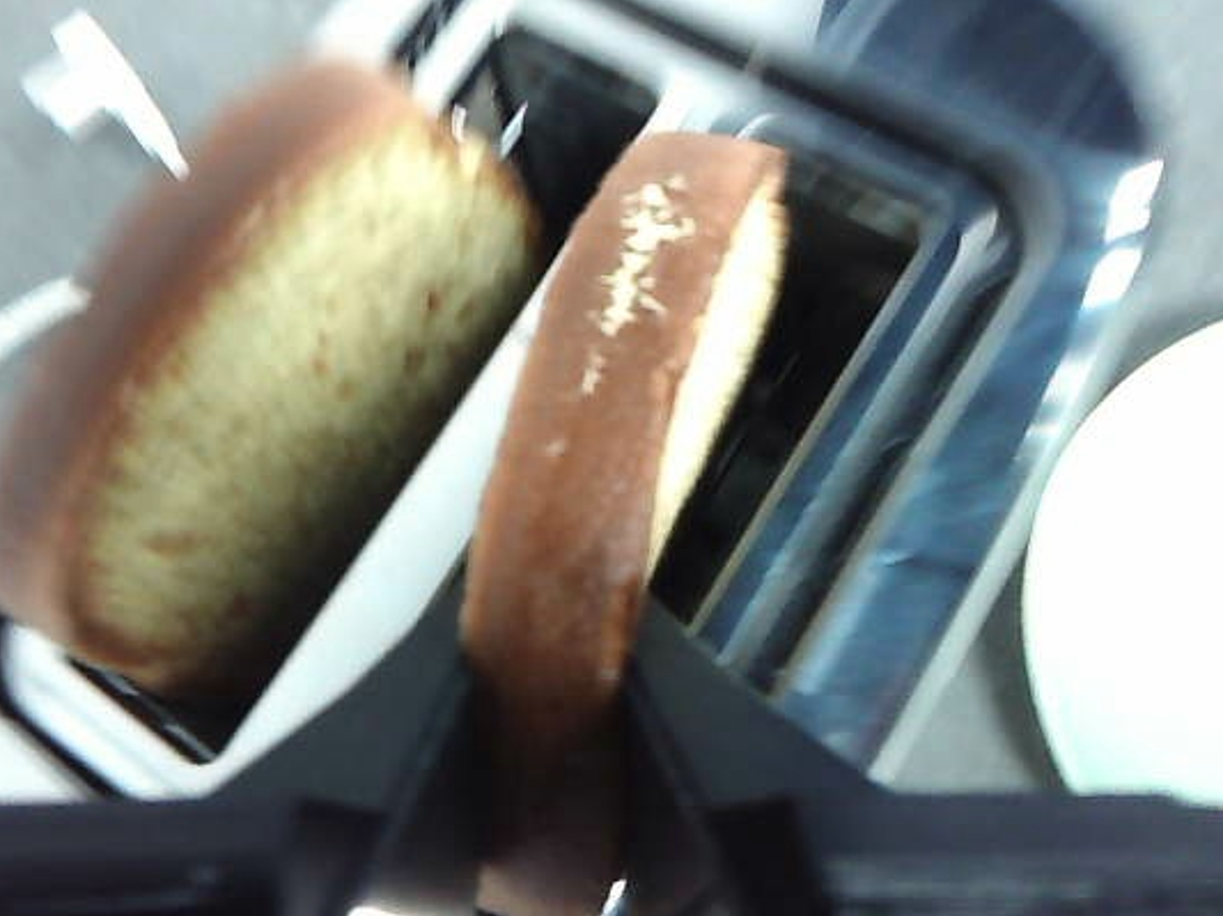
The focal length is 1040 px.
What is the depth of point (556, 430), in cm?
9.1
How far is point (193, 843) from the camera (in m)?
0.070
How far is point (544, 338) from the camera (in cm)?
9.7
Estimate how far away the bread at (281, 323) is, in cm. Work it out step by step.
Actual size ≈ 9.7 cm
Edge pixels: (66, 648), (421, 112)
Apparent size = √((421 − 66)² + (648 − 112)²) = 643 px
Distance from the camera = focal length × actual size / apparent size = 1040 × 9.7 / 643 = 15.7 cm
